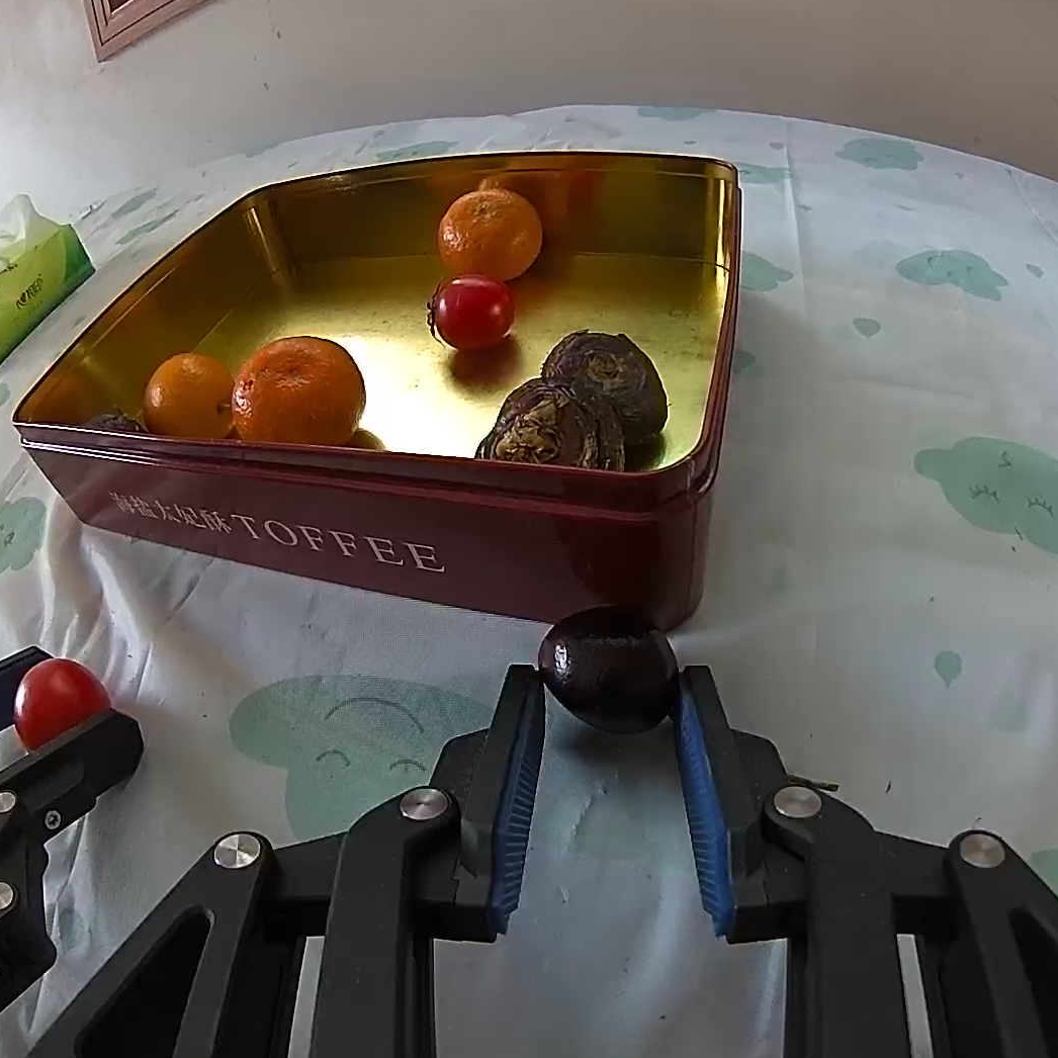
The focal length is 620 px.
When rendering a z-buffer whose values increase with distance from the camera, which has the larger value, the dark purple fruit seen at (x=607, y=664) or the tomato seen at (x=471, y=307)? Return JSON.

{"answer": "the tomato"}

Is `depth(the tomato seen at (x=471, y=307)) - depth(the dark purple fruit seen at (x=607, y=664))` positive or negative? Return JSON.

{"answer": "positive"}

